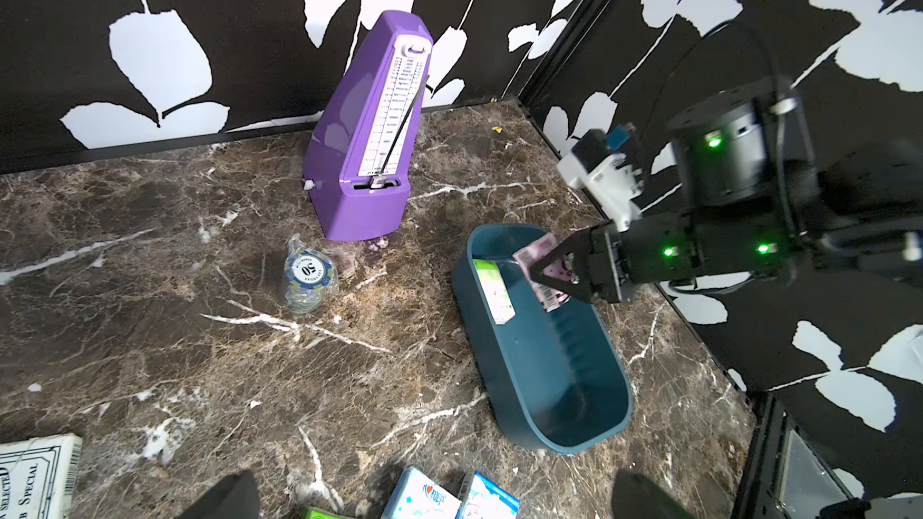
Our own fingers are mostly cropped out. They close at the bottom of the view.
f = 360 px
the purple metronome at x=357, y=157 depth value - 0.339 m
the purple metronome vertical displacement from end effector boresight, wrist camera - up 0.040 m
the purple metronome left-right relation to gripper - left
